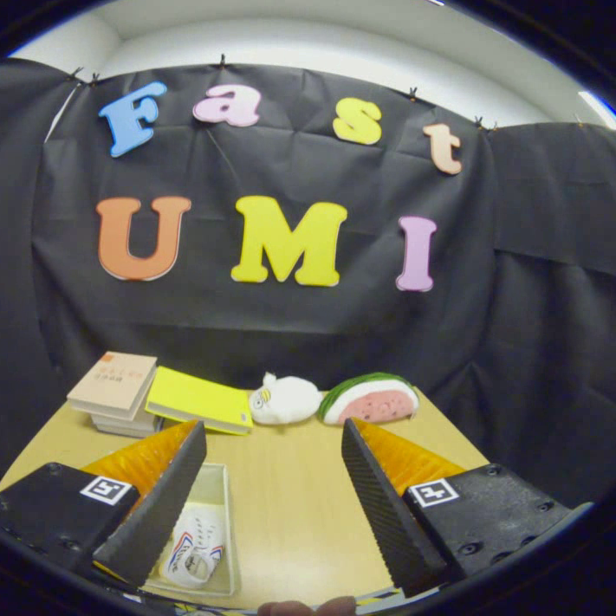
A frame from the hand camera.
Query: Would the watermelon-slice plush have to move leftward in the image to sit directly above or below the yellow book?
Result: yes
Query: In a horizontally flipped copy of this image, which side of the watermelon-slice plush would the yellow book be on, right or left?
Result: right
